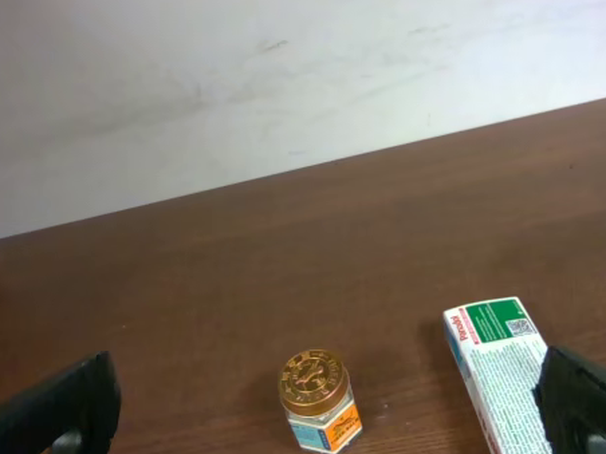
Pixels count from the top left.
width of the gold lid, in meters?
Answer:
0.039
The box at (x=494, y=336) is how far from the camera, in meters?
Answer:
0.267
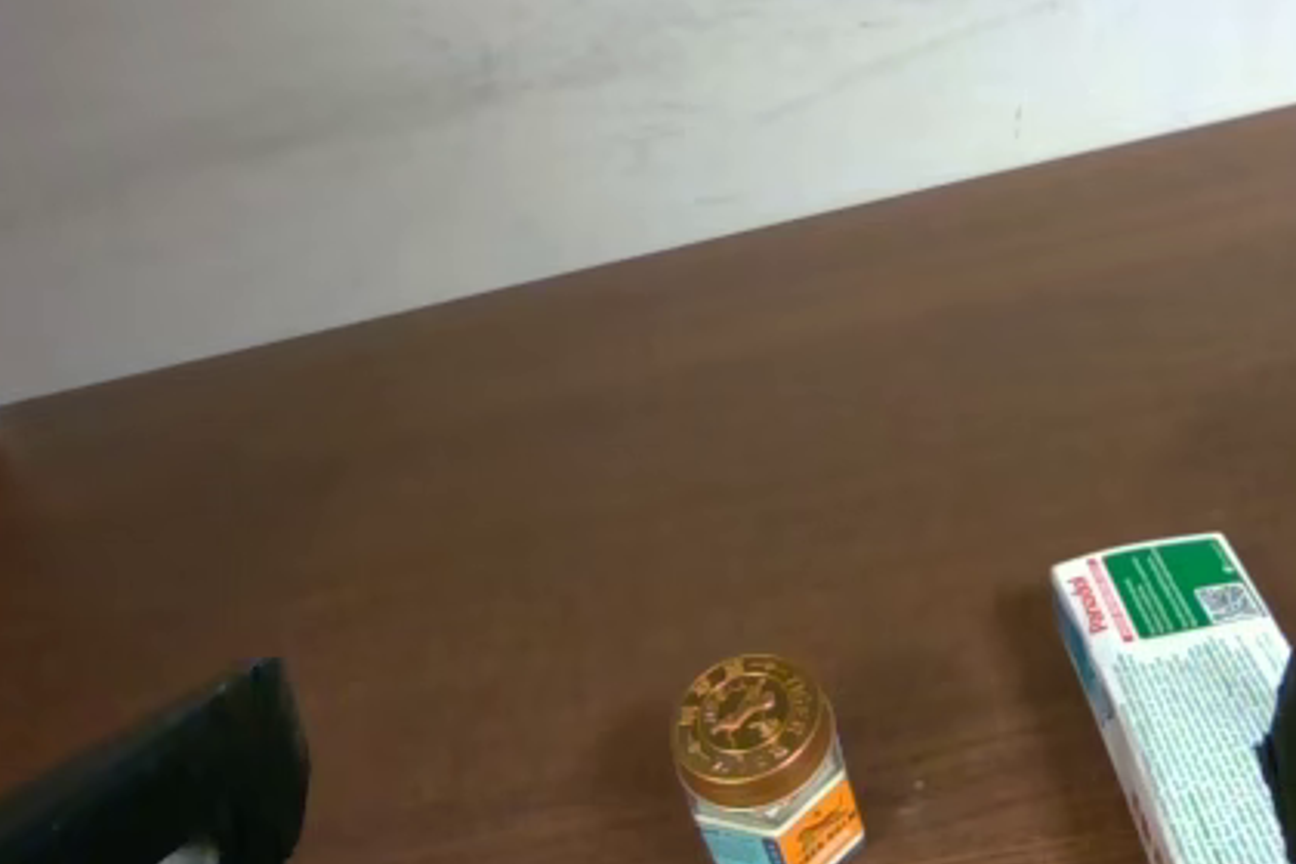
The gold lid is how far from the camera, in meters?
Answer:
0.241
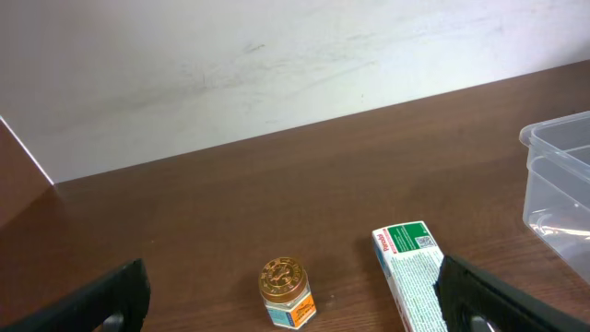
The gold lid is how far from the camera, in meters?
Answer:
0.240
